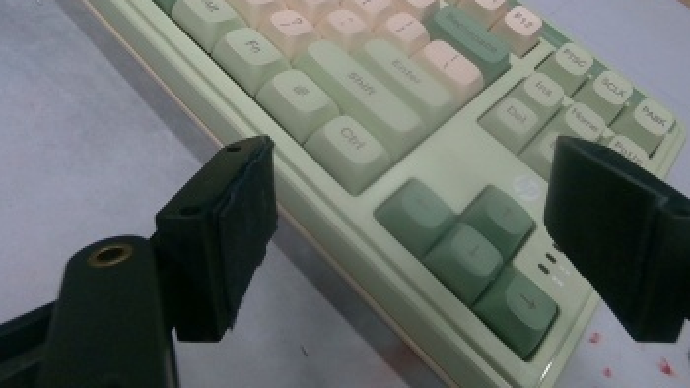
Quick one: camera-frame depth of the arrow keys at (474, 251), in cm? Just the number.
11.9
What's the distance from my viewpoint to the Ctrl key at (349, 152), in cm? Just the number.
12.8
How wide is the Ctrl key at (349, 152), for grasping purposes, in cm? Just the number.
2.2
